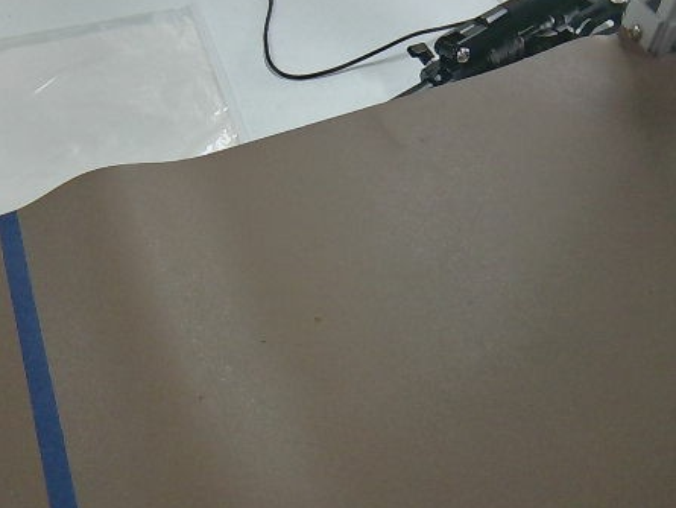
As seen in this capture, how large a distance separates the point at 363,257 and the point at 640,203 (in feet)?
0.47

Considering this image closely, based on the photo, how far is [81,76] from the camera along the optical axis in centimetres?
56.8

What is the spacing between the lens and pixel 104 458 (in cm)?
28.2

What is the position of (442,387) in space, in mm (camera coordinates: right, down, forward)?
(45, 57, 301)

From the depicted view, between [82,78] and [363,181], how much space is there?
31.3cm

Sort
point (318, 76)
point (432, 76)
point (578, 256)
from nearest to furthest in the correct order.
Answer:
point (578, 256)
point (432, 76)
point (318, 76)

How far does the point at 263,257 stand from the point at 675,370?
0.19 meters

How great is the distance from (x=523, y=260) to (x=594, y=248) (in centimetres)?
3.6

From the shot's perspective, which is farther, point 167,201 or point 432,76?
point 432,76

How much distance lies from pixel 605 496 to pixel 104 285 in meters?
0.23

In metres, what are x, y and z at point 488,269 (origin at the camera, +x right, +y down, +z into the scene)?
(0.071, 0.008, 0.335)

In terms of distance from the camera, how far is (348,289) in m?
0.33

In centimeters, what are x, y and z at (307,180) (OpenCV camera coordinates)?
(-1.6, -3.8, 36.8)

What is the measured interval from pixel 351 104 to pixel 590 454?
35.1 centimetres

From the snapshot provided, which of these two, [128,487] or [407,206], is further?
[407,206]

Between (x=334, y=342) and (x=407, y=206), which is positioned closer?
(x=334, y=342)

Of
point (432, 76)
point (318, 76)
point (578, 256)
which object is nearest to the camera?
point (578, 256)

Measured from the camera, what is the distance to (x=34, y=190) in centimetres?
50.0

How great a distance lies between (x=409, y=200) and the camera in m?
0.36

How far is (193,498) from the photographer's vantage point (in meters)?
0.27

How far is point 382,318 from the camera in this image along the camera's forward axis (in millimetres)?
320

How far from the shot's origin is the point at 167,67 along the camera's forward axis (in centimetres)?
57.7

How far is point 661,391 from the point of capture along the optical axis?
299 mm
